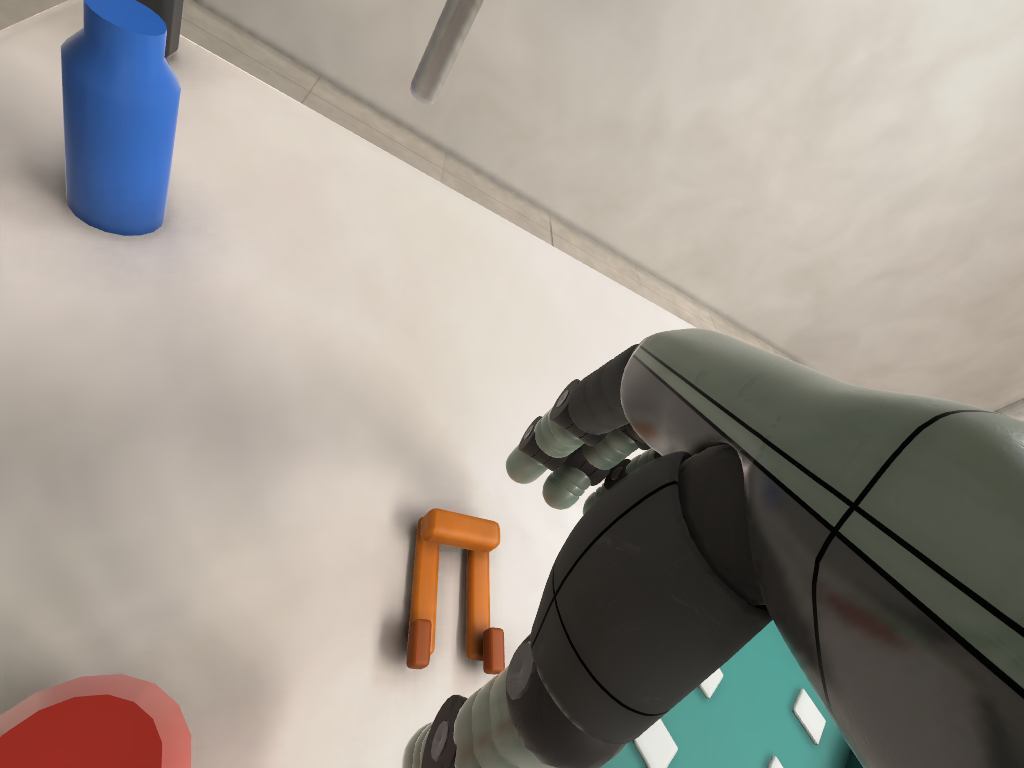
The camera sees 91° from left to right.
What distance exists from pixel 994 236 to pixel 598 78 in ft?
7.816

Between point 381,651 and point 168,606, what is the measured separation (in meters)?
0.081

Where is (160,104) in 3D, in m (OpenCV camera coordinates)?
(-0.149, -0.119, 0.213)

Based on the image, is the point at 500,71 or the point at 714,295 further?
the point at 714,295

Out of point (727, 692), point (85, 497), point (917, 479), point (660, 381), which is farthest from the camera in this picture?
point (727, 692)

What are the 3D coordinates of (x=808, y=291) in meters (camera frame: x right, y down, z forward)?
(1.778, -0.555, 3.013)

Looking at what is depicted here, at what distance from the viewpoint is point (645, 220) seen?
2.653 m

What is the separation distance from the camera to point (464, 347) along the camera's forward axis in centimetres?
34.5

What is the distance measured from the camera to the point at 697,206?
8.509 feet

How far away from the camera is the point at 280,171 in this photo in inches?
13.55

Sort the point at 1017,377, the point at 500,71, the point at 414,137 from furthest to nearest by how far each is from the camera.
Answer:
the point at 1017,377
the point at 414,137
the point at 500,71

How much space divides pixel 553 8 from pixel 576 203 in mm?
838

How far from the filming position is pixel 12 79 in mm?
268

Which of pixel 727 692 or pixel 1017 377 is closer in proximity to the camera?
pixel 727 692

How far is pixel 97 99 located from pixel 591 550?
0.841ft

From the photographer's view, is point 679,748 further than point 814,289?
No

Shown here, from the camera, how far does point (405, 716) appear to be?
0.200 meters

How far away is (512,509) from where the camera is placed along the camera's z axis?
288 millimetres

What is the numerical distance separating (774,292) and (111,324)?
131.54 inches

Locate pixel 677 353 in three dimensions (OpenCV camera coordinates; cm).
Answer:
(4.1, -0.8, 12.4)

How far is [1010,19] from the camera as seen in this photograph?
6.527 feet

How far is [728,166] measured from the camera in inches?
95.86

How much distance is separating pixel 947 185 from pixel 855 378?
1483 mm
